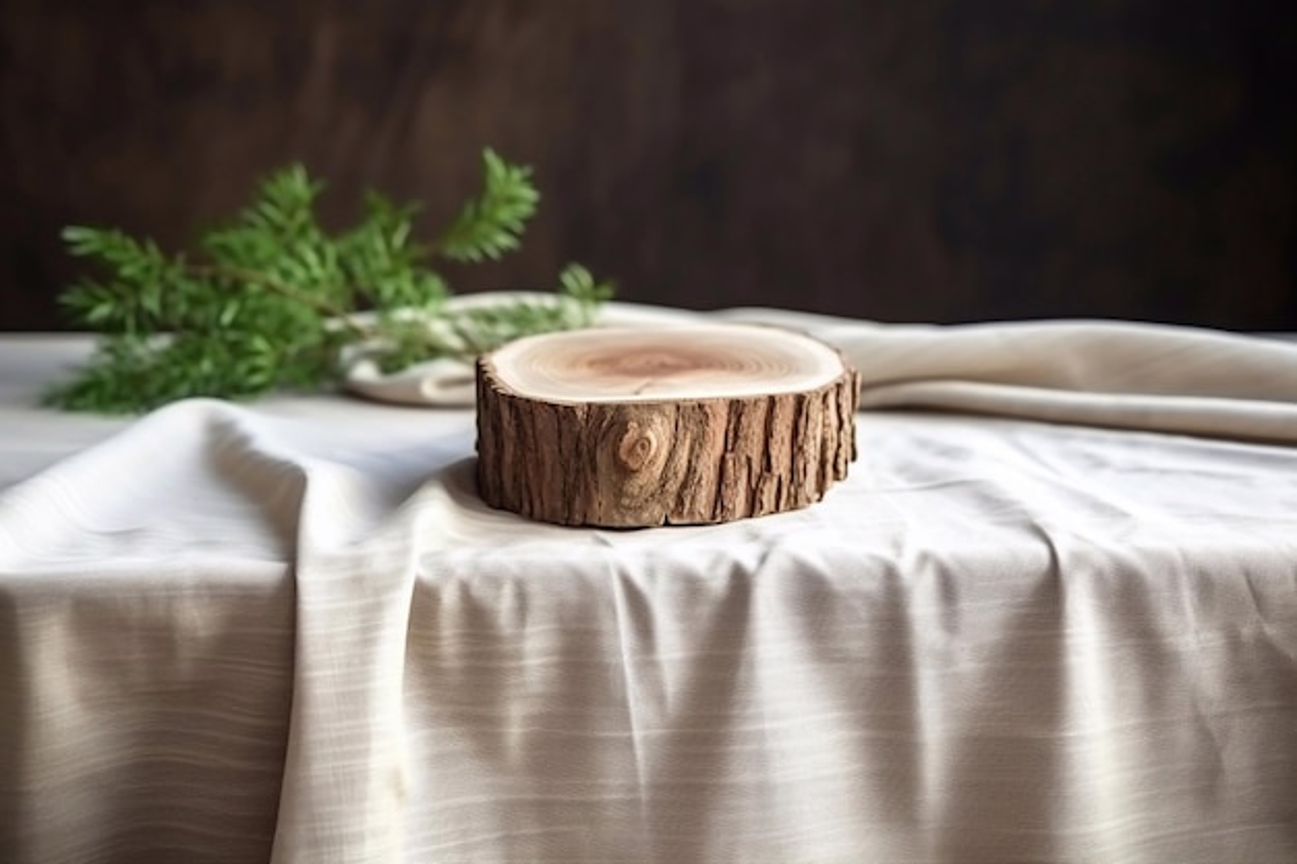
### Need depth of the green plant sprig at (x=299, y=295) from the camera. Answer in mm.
1428 mm

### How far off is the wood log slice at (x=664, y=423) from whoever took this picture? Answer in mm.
1104 mm

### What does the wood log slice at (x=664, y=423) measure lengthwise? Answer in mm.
179 mm

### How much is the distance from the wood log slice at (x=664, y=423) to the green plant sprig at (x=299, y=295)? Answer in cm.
39.8 cm

